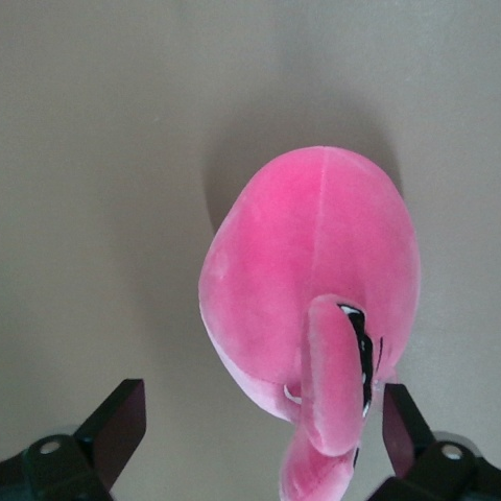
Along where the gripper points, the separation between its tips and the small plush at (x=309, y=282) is 4.0 centimetres.
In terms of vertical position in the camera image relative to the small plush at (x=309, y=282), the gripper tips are further down.
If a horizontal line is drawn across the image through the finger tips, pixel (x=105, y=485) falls below it.
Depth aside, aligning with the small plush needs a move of 2.0 centimetres right and 4.5 centimetres up.
